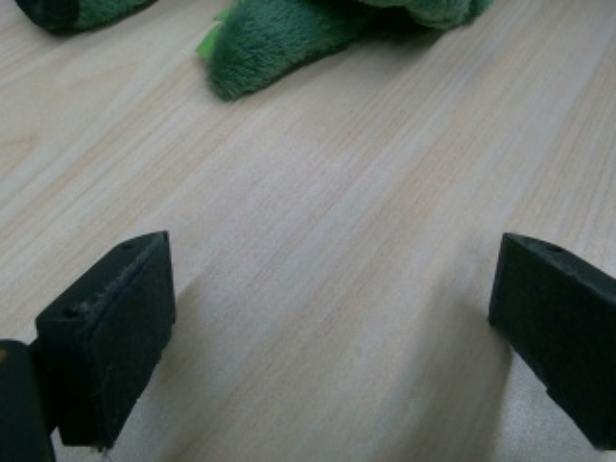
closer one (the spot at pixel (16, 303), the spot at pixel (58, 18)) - the spot at pixel (16, 303)
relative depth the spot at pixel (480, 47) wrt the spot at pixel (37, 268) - 4.6 cm
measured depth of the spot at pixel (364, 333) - 10.2 cm
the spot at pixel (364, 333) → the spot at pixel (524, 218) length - 5.8 cm
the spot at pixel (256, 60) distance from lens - 13.1 cm
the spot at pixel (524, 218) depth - 11.9 cm
